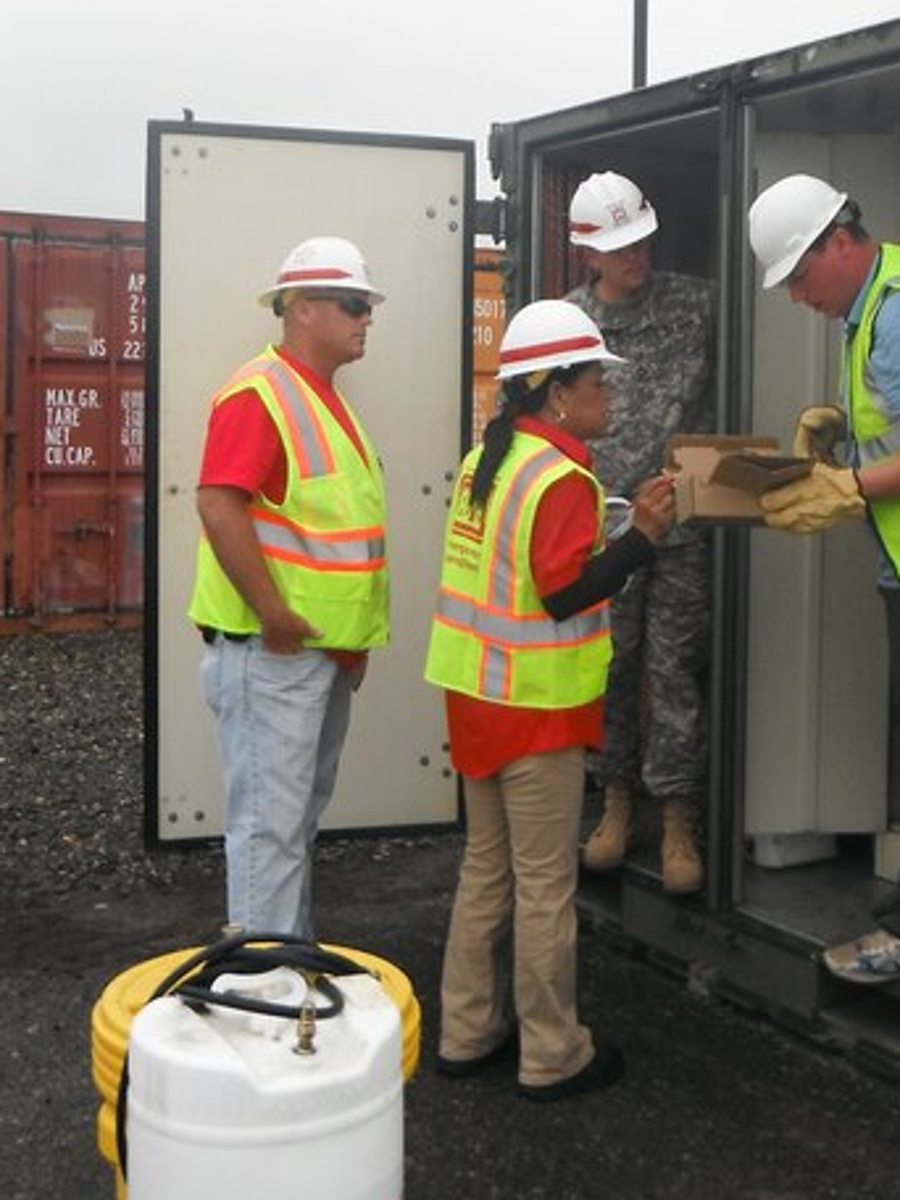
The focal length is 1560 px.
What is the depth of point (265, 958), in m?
1.88
